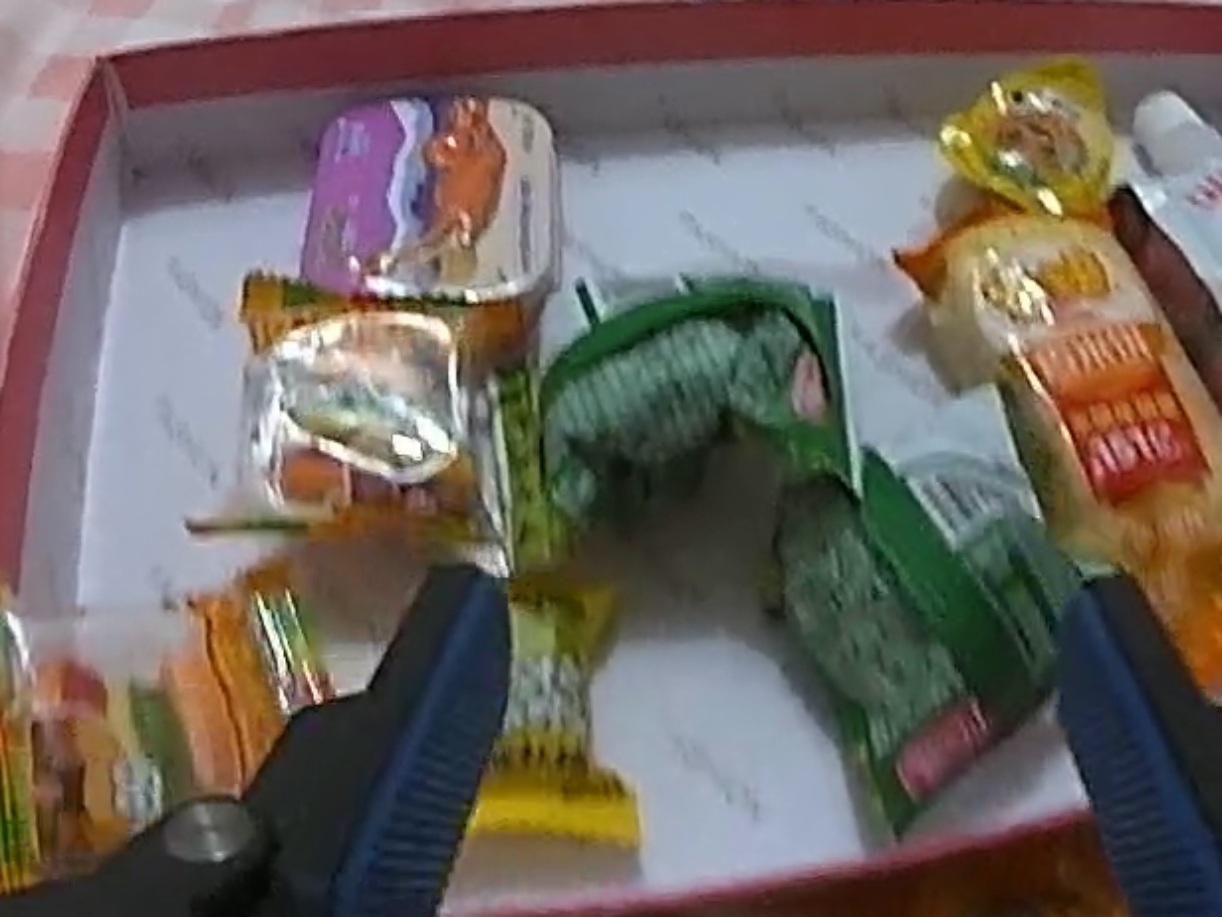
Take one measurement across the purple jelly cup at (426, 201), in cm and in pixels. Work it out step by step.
Physical size: about 4.8 cm
Endpoints: (310, 201), (558, 201)
Size in the image = 558 - 310 = 248 px
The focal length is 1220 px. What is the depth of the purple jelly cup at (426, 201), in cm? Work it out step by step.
Depth = focal length * physical size / size in the image = 1220 * 4.8 / 248 = 23.6 cm
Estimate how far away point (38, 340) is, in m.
0.18
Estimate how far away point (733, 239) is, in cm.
25.0
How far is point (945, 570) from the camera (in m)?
0.17
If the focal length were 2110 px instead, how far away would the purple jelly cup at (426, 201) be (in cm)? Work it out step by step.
Depth = focal length * physical size / size in the image = 2110 * 4.8 / 248 = 40.8 cm
